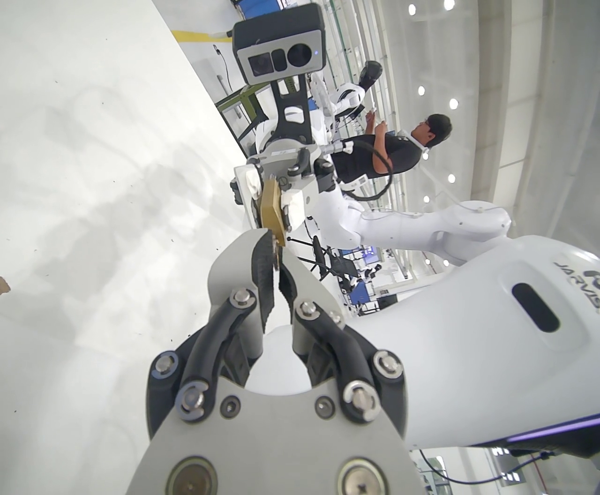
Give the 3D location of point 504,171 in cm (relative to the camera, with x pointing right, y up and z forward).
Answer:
(418.3, 148.5, 398.0)

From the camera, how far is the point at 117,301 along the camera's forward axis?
20.2 centimetres

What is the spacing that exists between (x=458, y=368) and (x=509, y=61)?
5.158 m

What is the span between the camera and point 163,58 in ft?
1.294

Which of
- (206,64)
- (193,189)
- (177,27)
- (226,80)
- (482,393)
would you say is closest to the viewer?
(482,393)

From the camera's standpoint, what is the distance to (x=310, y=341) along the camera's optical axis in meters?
0.083

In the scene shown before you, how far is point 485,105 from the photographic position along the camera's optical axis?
12.242 feet

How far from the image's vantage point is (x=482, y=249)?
0.418 metres

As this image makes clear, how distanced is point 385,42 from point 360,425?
19.581ft

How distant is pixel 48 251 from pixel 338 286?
512.2 centimetres

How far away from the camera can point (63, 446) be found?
0.129 m

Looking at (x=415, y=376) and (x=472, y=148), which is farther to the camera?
(x=472, y=148)

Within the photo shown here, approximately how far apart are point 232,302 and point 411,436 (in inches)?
14.49

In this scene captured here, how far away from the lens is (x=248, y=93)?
1.556m

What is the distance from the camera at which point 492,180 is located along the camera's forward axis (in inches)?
164.73

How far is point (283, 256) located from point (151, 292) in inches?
7.54

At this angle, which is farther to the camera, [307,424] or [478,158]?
[478,158]

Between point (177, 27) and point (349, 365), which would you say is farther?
point (177, 27)

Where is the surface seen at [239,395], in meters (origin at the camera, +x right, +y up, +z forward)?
(-0.012, -0.040, 0.061)

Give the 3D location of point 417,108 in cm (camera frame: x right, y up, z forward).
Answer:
(284.6, 302.5, 460.8)

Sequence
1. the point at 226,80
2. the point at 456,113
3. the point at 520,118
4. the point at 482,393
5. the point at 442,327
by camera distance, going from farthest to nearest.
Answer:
the point at 456,113
the point at 520,118
the point at 226,80
the point at 442,327
the point at 482,393

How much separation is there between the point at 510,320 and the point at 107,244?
468 mm

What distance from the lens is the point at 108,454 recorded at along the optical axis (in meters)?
0.151
